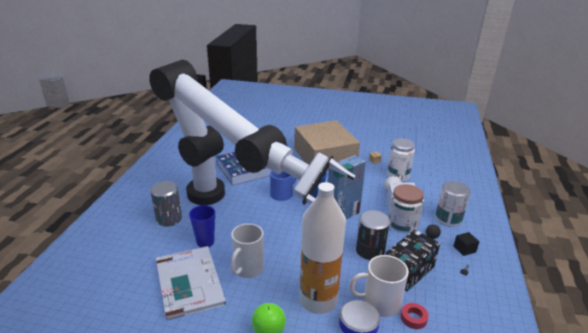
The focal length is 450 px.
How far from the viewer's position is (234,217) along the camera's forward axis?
1286mm

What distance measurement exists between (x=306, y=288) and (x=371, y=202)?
468mm

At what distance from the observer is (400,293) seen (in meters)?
0.967

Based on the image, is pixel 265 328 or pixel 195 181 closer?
pixel 265 328

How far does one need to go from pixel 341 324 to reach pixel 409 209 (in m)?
0.388

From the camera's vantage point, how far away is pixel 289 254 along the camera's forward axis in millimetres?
1157

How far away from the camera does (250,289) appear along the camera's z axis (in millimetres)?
1051

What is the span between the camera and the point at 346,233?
1236mm

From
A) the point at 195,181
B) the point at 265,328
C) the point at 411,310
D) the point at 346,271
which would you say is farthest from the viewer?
the point at 195,181

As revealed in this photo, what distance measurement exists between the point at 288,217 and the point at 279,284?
264 mm

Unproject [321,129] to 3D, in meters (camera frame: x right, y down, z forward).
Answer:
(0.095, -0.129, 1.578)

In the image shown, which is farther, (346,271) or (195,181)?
(195,181)

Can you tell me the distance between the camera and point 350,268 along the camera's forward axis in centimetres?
112.0

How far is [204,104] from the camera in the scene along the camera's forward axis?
1.146m

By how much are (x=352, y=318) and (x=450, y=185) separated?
1.662 ft

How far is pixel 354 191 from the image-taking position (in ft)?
4.113

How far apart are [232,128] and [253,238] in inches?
10.92

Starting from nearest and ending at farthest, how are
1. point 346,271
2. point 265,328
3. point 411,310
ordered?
point 265,328 < point 411,310 < point 346,271

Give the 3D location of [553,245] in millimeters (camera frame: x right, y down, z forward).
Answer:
(1387, 423, 2456)

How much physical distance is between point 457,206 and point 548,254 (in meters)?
1.502

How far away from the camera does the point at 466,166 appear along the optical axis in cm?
155.1

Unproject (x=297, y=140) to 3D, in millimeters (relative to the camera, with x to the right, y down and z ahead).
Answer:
(12, -92, 1592)
